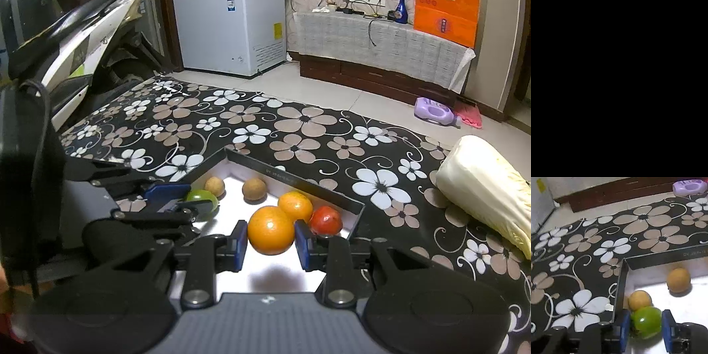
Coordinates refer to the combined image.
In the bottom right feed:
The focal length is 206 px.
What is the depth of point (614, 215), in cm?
40.0
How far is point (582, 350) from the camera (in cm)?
7.7
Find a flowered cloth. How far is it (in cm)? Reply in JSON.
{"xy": [581, 259], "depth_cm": 30.5}
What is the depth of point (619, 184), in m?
1.56
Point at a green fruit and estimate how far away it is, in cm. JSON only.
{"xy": [646, 322], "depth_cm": 15.7}
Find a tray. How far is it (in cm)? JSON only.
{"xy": [701, 255], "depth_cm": 21.0}
